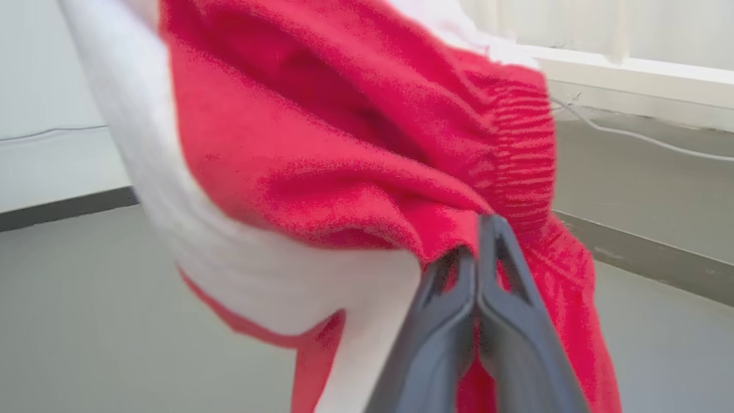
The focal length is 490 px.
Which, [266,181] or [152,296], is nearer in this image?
[266,181]

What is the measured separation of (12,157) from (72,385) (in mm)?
478

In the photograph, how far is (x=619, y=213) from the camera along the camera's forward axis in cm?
67.8

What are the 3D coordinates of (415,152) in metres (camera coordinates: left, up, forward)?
(-0.012, 0.013, 0.118)

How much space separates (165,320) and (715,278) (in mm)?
805

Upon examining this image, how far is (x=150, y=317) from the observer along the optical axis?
0.824m

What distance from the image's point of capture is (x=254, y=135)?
0.107 metres

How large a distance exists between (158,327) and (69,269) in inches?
10.82

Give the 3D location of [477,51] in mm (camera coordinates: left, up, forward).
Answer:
(-28, 39, 118)

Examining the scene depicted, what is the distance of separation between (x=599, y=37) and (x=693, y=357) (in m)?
0.641

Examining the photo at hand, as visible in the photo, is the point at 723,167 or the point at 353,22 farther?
the point at 723,167

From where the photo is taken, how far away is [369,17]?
107 millimetres

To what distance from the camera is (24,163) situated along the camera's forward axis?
100.4cm

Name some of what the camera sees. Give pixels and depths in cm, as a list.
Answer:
- elastic waistband [524,144]: 12.2 cm

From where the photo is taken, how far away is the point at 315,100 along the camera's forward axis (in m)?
0.113

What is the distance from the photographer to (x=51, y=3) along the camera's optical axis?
2.843 feet

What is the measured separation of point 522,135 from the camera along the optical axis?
0.121 metres

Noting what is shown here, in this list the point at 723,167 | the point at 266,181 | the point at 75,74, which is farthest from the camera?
the point at 75,74
